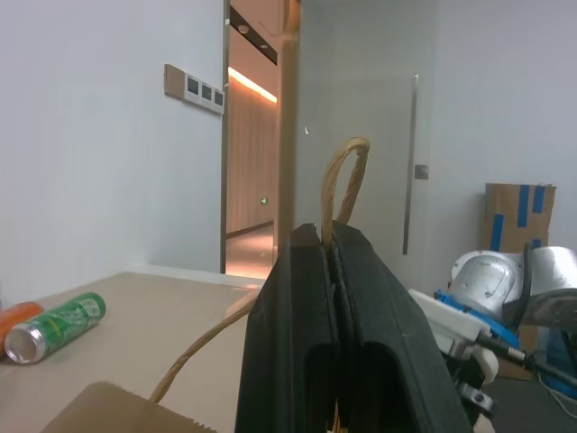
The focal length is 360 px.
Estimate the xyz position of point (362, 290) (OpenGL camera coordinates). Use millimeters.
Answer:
(14, -13, -65)

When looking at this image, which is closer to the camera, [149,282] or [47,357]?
[47,357]

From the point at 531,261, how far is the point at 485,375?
0.139 metres

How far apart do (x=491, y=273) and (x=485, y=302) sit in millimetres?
31

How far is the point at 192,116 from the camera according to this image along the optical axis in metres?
1.090

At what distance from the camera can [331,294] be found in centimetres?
6.6

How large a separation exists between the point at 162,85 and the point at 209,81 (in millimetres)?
241

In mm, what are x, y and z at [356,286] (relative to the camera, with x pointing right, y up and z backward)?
(13, -13, -66)

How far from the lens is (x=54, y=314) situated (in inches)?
19.18

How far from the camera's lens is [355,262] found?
0.234 ft

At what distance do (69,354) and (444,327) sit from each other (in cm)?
48.2

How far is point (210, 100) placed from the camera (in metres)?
1.174

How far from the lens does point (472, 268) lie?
32.1 centimetres

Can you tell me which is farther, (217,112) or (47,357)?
(217,112)

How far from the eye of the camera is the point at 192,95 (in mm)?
1078

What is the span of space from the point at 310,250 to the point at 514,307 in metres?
0.303

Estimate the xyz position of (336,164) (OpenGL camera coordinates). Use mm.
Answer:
(13, 14, -95)

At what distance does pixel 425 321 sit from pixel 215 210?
4.068ft

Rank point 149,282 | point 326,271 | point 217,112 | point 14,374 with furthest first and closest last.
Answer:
point 217,112 → point 149,282 → point 14,374 → point 326,271

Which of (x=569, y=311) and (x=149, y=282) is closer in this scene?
(x=569, y=311)

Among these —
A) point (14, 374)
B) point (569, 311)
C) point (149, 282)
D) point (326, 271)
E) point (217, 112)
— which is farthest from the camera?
point (217, 112)

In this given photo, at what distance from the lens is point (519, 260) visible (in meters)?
0.320

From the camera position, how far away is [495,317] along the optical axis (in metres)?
0.290
